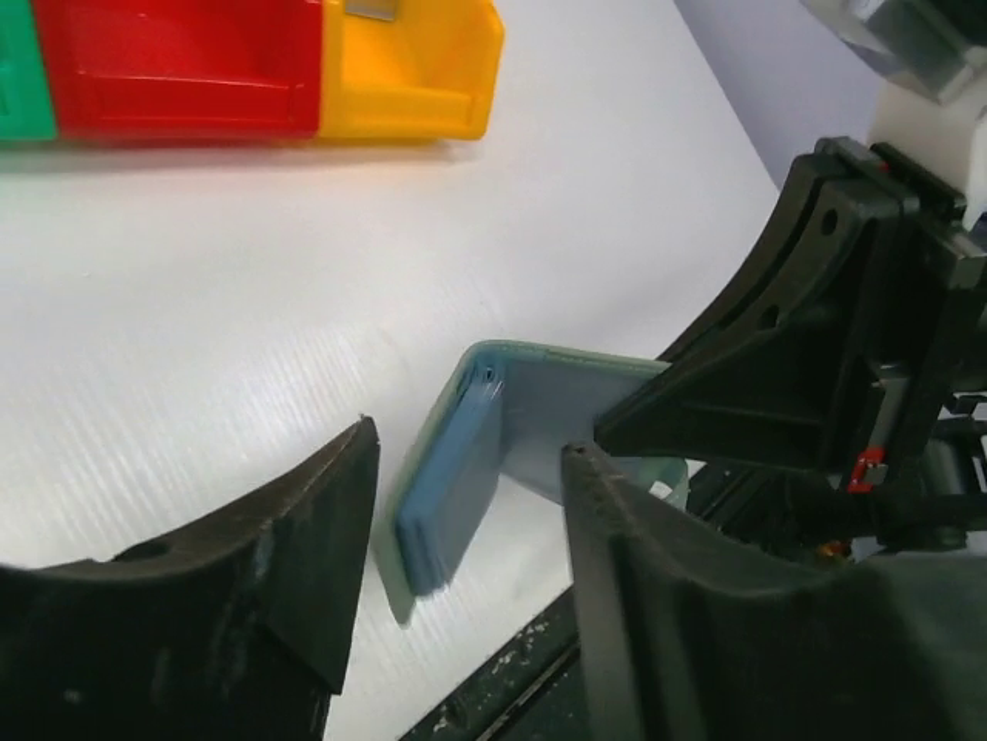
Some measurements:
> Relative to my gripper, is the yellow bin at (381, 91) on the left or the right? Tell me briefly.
Measured against the claw, the yellow bin at (381, 91) lies left.
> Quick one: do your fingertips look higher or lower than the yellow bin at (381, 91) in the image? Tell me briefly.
In the image, the fingertips appear lower than the yellow bin at (381, 91).
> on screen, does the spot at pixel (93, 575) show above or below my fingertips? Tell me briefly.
The spot at pixel (93, 575) appears below the fingertips in the image.
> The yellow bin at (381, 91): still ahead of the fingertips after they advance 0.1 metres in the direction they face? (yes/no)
Yes
